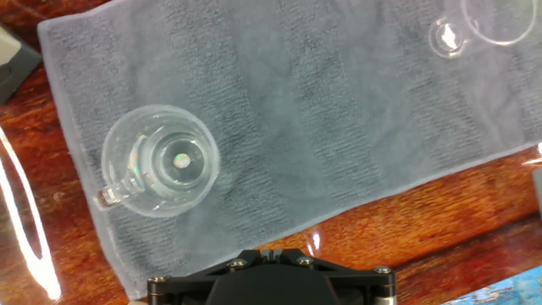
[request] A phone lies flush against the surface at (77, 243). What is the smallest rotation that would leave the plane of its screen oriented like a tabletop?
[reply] approx. 0 deg
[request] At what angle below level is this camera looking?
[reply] approx. 86 deg
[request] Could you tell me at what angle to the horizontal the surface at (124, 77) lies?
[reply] approx. 1 deg
